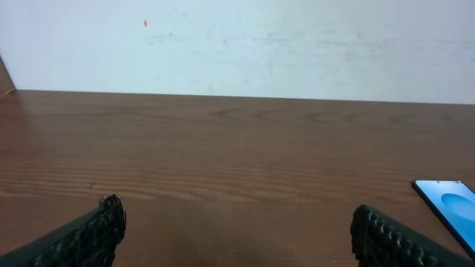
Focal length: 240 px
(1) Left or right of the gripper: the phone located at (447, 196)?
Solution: right
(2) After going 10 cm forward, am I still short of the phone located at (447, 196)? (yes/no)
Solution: Yes
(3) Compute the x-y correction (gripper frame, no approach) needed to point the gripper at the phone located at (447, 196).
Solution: Right by 28.9 cm, down by 15.1 cm
